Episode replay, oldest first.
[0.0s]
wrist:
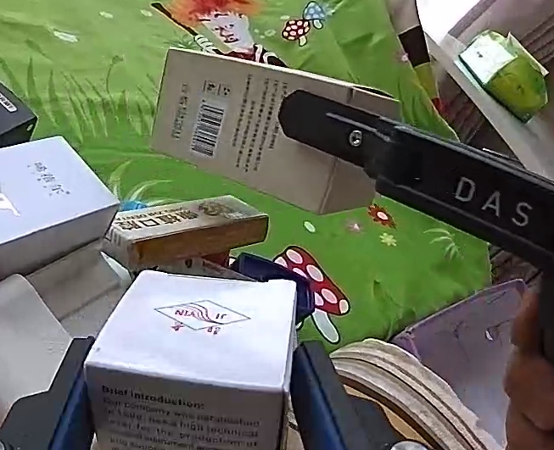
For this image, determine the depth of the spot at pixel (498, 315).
60.2 cm

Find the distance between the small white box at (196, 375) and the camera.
9.6 cm

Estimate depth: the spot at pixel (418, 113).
56.6 cm

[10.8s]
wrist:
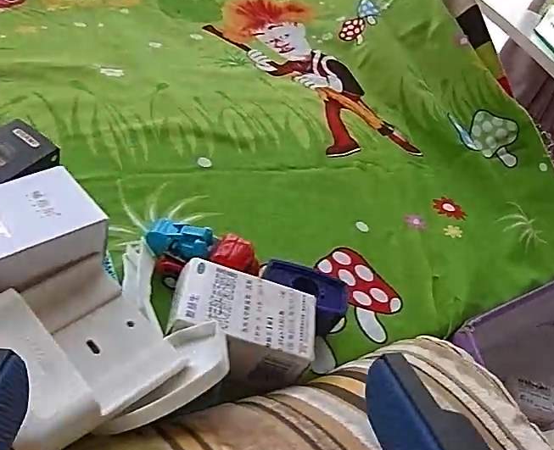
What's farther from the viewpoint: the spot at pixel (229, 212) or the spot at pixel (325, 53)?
The spot at pixel (325, 53)

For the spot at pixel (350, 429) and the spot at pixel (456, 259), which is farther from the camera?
The spot at pixel (456, 259)

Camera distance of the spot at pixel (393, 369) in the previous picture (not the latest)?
27.0 cm

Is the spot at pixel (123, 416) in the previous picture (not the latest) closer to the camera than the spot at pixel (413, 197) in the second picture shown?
Yep

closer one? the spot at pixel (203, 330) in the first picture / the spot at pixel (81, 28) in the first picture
The spot at pixel (203, 330) in the first picture

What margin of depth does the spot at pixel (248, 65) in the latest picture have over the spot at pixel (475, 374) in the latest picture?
23.9 cm

